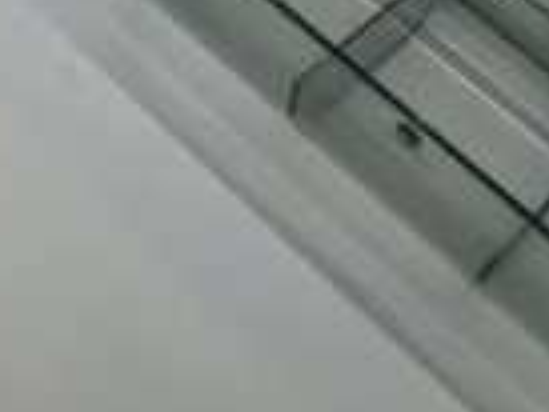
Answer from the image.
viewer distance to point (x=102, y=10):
9.1 in
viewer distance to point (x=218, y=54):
8.9 in
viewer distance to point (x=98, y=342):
7.5 in
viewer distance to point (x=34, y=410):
7.2 in
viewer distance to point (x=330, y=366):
7.6 in
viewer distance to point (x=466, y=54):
9.2 in
